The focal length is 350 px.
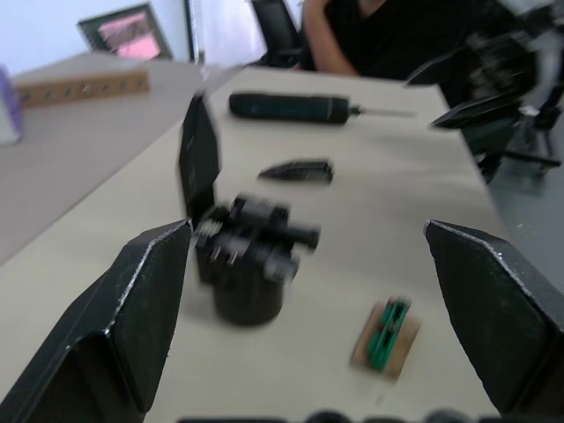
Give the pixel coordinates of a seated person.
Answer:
(352, 35)

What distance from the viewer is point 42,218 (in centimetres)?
32.3

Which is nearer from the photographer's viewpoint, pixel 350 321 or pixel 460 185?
pixel 350 321

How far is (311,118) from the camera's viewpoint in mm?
496

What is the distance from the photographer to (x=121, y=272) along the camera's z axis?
6.8cm

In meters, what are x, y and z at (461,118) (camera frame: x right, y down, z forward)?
(0.179, -0.094, 0.348)

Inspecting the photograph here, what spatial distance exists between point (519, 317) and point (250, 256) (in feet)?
0.453

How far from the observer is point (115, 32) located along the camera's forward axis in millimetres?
950

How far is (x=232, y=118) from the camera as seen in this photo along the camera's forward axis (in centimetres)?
52.0

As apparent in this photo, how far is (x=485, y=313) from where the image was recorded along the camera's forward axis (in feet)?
0.244

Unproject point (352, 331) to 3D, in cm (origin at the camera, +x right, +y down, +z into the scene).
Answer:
(4.5, 7.7, 22.7)

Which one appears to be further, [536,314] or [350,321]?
[350,321]

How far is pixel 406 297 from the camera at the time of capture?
0.251 meters

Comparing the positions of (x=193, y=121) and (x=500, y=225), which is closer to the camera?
(x=193, y=121)

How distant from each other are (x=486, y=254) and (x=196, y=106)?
0.487ft

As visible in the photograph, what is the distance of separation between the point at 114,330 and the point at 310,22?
1012mm

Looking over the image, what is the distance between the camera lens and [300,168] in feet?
1.196

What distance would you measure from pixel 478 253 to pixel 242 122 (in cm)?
46.5
